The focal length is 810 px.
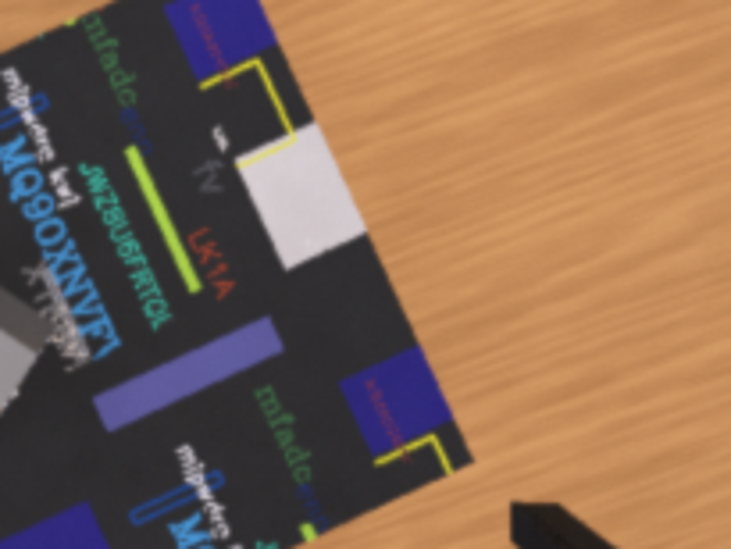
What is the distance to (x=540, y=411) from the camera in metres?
0.230

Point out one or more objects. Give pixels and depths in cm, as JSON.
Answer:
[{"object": "book", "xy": [115, 447], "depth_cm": 17.2}]

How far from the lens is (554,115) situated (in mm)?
221

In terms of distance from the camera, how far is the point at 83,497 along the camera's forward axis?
0.172m

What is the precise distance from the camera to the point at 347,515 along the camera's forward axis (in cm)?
18.6

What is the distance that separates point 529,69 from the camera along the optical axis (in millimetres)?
218

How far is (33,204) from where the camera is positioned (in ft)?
0.530

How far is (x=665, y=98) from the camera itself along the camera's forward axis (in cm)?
22.8
